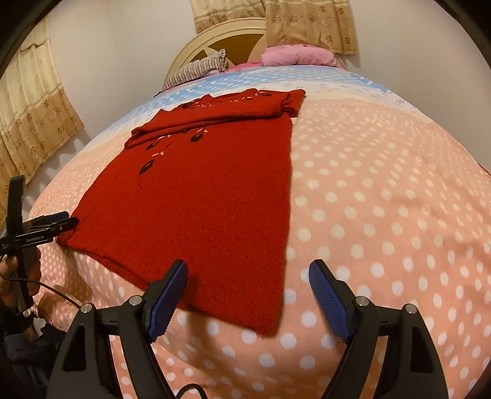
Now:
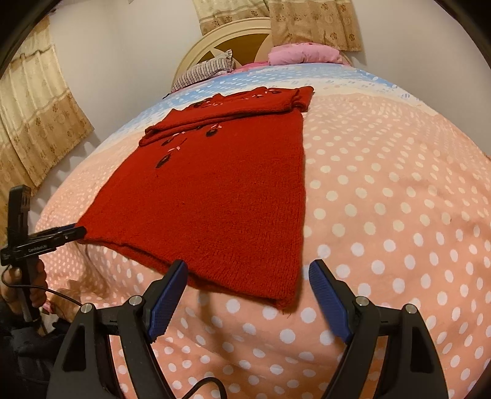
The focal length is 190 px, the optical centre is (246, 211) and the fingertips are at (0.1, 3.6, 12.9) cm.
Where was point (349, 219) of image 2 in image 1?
[335, 241]
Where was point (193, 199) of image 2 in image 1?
[176, 212]
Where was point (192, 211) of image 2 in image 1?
[175, 225]
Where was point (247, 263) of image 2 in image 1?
[226, 288]
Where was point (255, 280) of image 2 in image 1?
[233, 308]
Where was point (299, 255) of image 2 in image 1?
[281, 280]
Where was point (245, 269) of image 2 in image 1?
[223, 294]
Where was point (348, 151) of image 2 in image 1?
[338, 163]
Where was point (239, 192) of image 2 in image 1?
[222, 207]
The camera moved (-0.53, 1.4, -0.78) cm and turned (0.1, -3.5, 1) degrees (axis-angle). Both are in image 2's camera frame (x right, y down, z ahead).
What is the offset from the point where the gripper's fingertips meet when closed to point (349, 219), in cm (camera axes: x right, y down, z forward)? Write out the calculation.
In image 1: (335, 241)
Lens distortion: significant, but it mostly cancels in the depth
With the camera's turn undone = (335, 241) rotated by (-0.1, 3.5, -1) degrees = (350, 241)
Parallax in y = 241 - 219 = 22 px
Pixels from centre = 241 - 211 = 30 px
Depth = (focal length × move down - pixels from centre × move ahead) / parallax = (190 × 1.4 - 30 × (-0.78)) / 22 = (266 - (-23.4)) / 22 = 289.4 / 22 = 13.2 cm
Right of the camera ≈ 8.0 cm
Down from the camera ≈ 0.6 cm
From the fingertips = (right, down, depth) - fingertips = (8.0, 0.6, 13.2) - (0.1, 3.6, 12.9) = (7.9, -3.0, 0.3) cm
Between the fingers? no
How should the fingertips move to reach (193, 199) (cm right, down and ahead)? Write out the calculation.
In image 1: (176, 212)
Lens distortion: too large to triangulate
Estimated depth ≈ 17.6 cm
Right of the camera ≈ -5.1 cm
Down from the camera ≈ -1.1 cm
From the fingertips = (right, down, depth) - fingertips = (-5.1, -1.1, 17.6) - (0.1, 3.6, 12.9) = (-5.2, -4.7, 4.7) cm
Between the fingers? no
